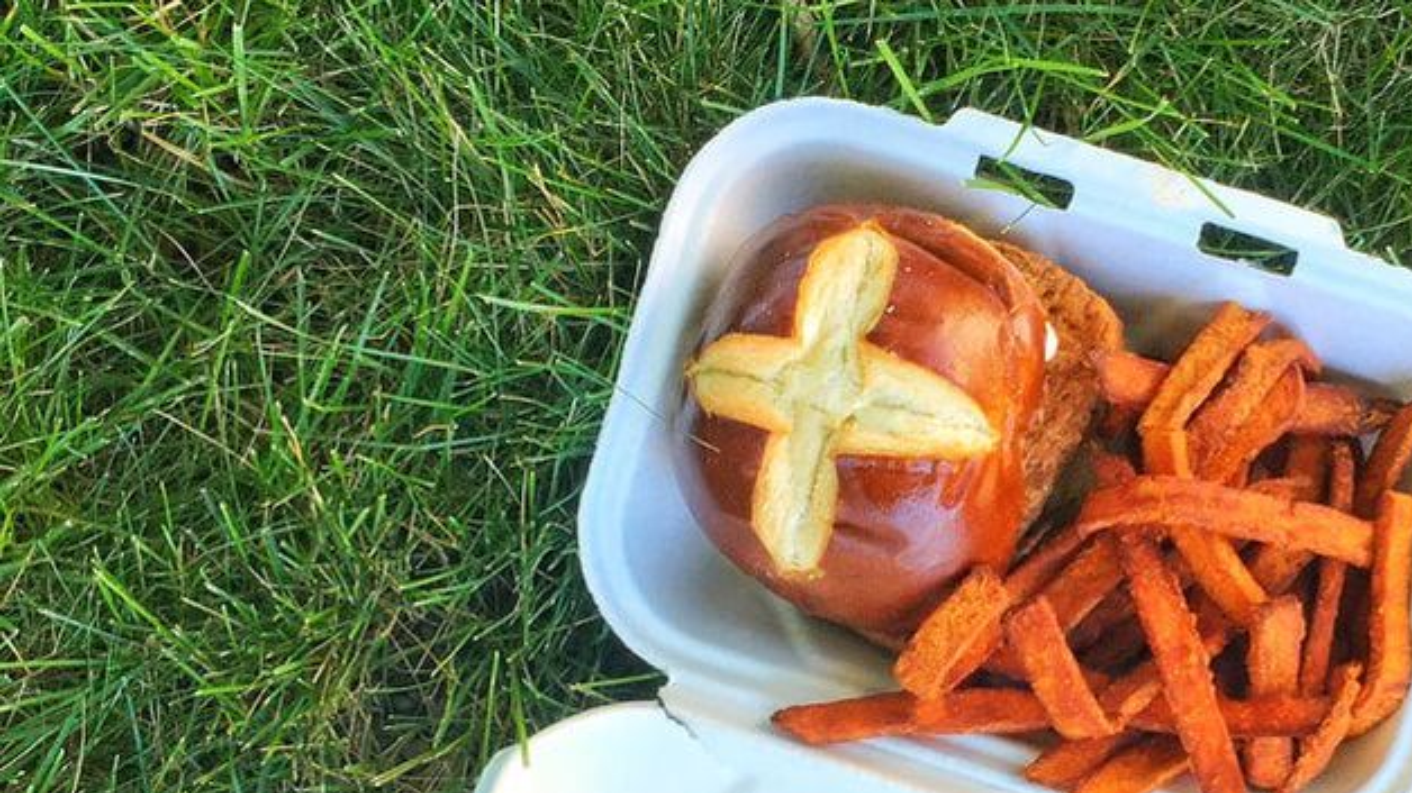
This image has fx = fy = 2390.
Prompt: I'm about to grab the sandwich. How wide is it, in inches? A rough figure will do.
Response: 4

Prompt: Give me a length estimate for the sweet potato fry seen at (1228, 515). I need it in inches. A rough figure will do.
Response: 3

Prompt: How wide does the golden brown crust seen at (884, 493) measure, in inches? A rough figure will do.
Response: 4

